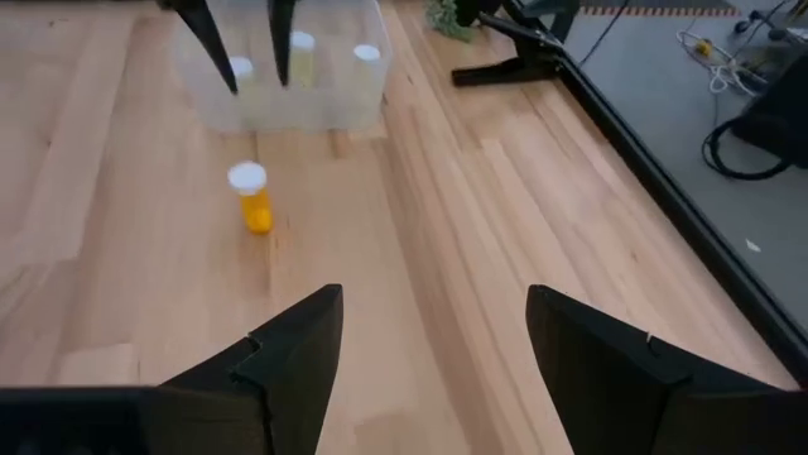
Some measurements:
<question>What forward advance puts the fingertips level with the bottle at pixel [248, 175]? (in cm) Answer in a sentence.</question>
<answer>Along where the gripper points, the separation between its tips and the bottle at pixel [248, 175] is 20.3 centimetres.</answer>
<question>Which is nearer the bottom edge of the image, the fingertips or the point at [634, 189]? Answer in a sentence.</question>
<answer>The fingertips are closer to the bottom edge than the point at [634, 189].</answer>
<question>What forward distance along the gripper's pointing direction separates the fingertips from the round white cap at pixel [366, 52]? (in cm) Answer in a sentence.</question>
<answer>The forward offset of the round white cap at pixel [366, 52] from the gripper's fingertips along the tool axis is 34.9 centimetres.</answer>
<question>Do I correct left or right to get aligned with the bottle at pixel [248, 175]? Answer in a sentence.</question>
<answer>From the hand's current position, the bottle at pixel [248, 175] is to the left.</answer>
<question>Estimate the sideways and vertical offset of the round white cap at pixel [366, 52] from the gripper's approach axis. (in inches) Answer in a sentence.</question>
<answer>The in-plane displacement from the gripper axis to the round white cap at pixel [366, 52] amounts to 1.8 inches left and 3.1 inches up.</answer>
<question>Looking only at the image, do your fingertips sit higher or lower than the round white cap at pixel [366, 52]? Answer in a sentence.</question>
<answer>The fingertips are lower in the image.</answer>
